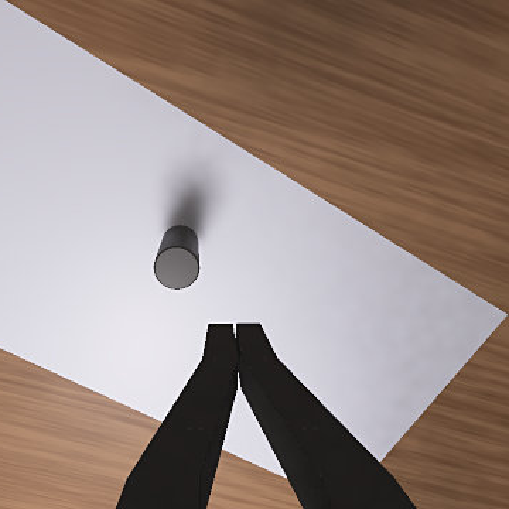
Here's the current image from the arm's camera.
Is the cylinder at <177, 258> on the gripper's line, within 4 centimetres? yes
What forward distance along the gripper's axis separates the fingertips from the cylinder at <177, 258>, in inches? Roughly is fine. 3
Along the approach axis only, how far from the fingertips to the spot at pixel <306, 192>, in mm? 148
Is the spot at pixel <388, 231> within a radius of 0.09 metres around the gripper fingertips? no
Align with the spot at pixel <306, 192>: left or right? right
